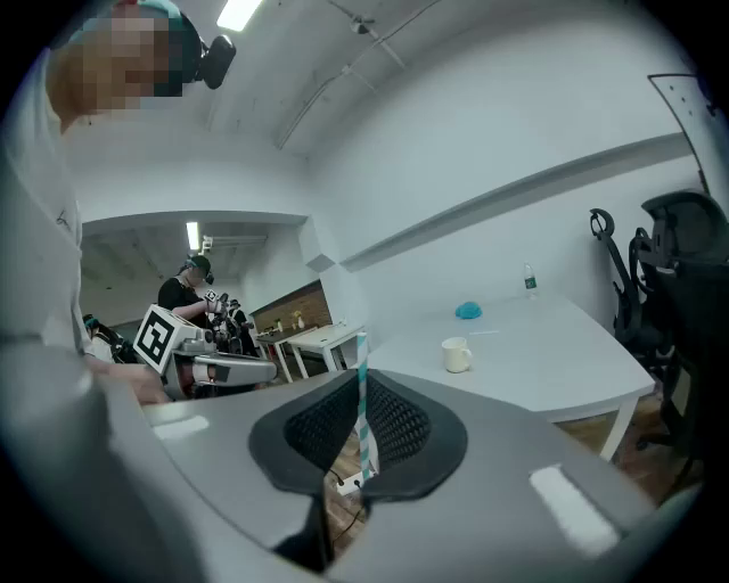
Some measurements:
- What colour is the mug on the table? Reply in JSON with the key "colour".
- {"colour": "white"}
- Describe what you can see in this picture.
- A gripper with dark textured fingertips is holding a striped straw in a white room with tables, a mug, office chairs and people wearing head-mounted devices.
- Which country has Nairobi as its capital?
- Kenya
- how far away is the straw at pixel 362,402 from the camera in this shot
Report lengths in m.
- 0.10 meters
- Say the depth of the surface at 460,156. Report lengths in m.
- 0.97 meters
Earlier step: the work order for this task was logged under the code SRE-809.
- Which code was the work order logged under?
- The work order was logged under the code SRE-809.
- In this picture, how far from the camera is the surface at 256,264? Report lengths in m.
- 4.03 meters
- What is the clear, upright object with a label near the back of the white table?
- A plastic bottle
